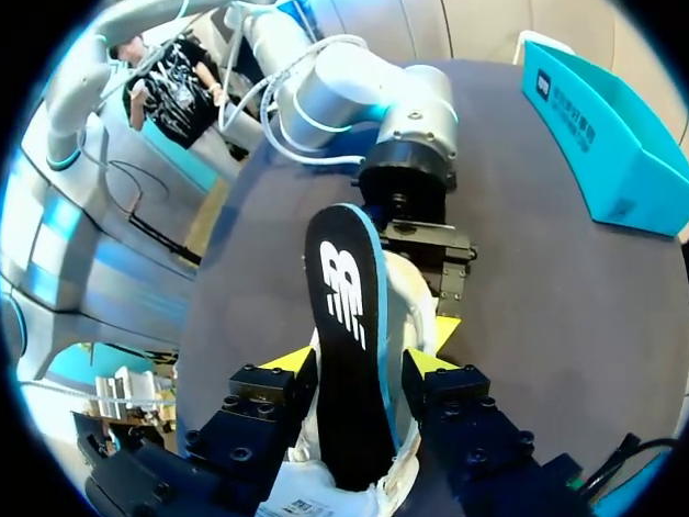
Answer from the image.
Let me know how far beyond the point at (524, 194) the point at (300, 184) sits along the viewing direction.
A: 8.4 cm
B: 14.2 cm
Answer: B
what is distance of the point at (443, 77) to the camera
A: 34.2 cm
B: 23.6 cm
Answer: B
how far between the point at (249, 159) and the point at (300, 184)
A: 11.0 cm
B: 22.0 cm
C: 15.6 cm
D: 7.8 cm
Answer: B
How big is the depth gap between the point at (257, 102) and the point at (535, 284)?
A: 247.0 cm
B: 172.9 cm
C: 121.0 cm
D: 84.7 cm
Answer: B
Estimate the distance from the camera to the point at (249, 159).
A: 47.7 cm
B: 89.4 cm
C: 167.5 cm
D: 25.4 cm
Answer: A
What depth does the camera see the point at (463, 205) at?
A: 24.6 cm
B: 12.4 cm
Answer: A
What's the as-the-crow-flies distance from the point at (443, 77) to the point at (524, 194)?
A: 13.5 cm
B: 8.9 cm
C: 20.4 cm
D: 31.0 cm
Answer: C
